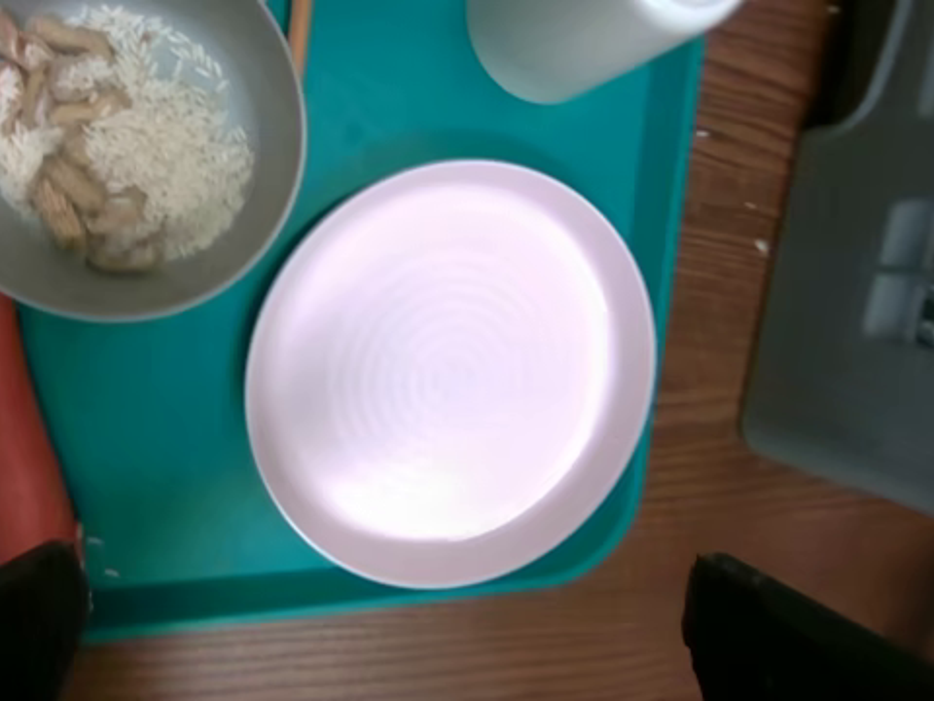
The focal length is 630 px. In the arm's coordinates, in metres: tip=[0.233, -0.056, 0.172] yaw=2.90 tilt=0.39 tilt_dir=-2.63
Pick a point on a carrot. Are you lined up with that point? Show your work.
Carrot: at (28, 515)
Spot straight below the gripper: (265, 360)
Error right in the picture ≈ -0.087 m
Error up in the picture ≈ -0.051 m
Picture right, in the arm's axes = (cos(yaw), sin(yaw)) = (cos(2.90), sin(2.90)) = (-0.971, 0.239)
Picture up, in the arm's axes = (-sin(yaw), cos(yaw)) = (-0.239, -0.971)
Move = error right * picture right + error up * picture up = -0.087 * (-0.971, 0.239) + (-0.051) * (-0.239, -0.971) = (0.097, 0.029) m
Goal = tip + move = (0.233, -0.056) + (0.097, 0.029) = (0.330, -0.027) m
Distance to move = sqrt(0.097^2 + 0.029^2) = 0.101 m
Lined up (within 0.02 m)? 0.101 >= 0.02, so no
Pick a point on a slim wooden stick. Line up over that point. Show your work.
Slim wooden stick: at (304, 28)
Spot straight below the gripper: (265, 360)
Error right in the picture ≈ 0.019 m
Error up in the picture ≈ 0.125 m
Picture right, in the arm's axes = (cos(yaw), sin(yaw)) = (cos(2.90), sin(2.90)) = (-0.971, 0.239)
Picture up, in the arm's axes = (-sin(yaw), cos(yaw)) = (-0.239, -0.971)
Move = error right * picture right + error up * picture up = 0.019 * (-0.971, 0.239) + 0.125 * (-0.239, -0.971) = (-0.048, -0.117) m
Goal = tip + move = (0.233, -0.056) + (-0.048, -0.117) = (0.185, -0.173) m
Distance to move = sqrt((-0.048)^2 + (-0.117)^2) = 0.126 m
Lined up to begin with (within 0.02 m)? 0.126 >= 0.02, so no
